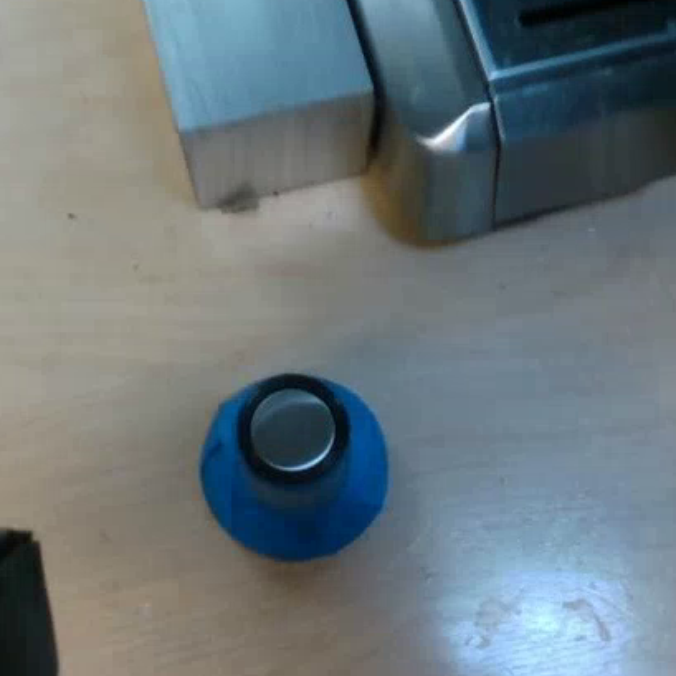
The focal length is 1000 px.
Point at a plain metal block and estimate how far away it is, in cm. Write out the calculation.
Position in the image: (263, 81)
Endpoints: (164, 82), (356, 33)
Apparent size = √((356 − 164)² + (82 − 33)²) = 198 px
Actual size ≈ 5.0 cm
Distance from the camera = focal length × actual size / apparent size = 1000 × 5.0 / 198 = 25.3 cm
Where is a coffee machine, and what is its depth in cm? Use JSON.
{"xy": [602, 98], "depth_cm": 25.3}
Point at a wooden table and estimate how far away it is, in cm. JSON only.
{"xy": [57, 329], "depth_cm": 28.7}
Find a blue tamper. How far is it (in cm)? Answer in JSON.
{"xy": [293, 470], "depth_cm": 21.1}
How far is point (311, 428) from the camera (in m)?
0.213
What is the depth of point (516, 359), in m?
0.291
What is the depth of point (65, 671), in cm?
26.5
